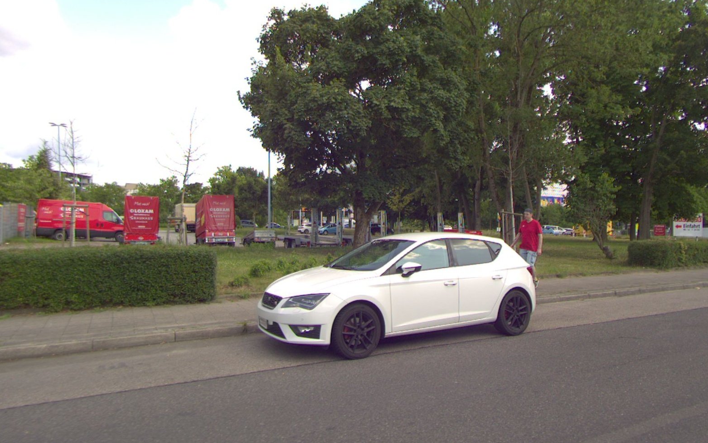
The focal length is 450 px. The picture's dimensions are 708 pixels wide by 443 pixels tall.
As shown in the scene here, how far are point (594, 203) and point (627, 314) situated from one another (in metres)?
15.0

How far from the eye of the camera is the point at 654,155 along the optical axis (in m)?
30.5

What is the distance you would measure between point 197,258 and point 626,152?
1559 inches

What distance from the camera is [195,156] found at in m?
11.9

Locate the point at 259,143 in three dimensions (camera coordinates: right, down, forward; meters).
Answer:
(-4.02, -3.19, 18.73)

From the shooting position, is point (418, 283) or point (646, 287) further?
point (646, 287)

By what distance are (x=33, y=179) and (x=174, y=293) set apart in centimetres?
2466

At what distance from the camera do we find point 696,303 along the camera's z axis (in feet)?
30.1

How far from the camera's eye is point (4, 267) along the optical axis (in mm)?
6850

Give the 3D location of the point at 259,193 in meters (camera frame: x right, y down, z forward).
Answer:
(-9.37, -2.70, 43.69)

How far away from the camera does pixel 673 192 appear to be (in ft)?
108

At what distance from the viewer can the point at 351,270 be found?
221 inches

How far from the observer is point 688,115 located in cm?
2988

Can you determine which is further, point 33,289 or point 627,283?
point 627,283

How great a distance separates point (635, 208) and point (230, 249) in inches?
1237

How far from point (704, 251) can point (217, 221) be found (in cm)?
2016

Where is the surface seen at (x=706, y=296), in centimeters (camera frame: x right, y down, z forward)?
(769, 157, 1010)

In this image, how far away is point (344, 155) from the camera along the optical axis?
1885 centimetres

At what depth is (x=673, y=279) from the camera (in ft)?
41.4

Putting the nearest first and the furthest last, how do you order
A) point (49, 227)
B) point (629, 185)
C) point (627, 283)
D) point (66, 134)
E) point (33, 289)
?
point (33, 289) → point (627, 283) → point (66, 134) → point (49, 227) → point (629, 185)

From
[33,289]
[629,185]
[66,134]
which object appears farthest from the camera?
[629,185]

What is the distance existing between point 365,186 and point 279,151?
13.2 ft

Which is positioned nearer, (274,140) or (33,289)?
(33,289)
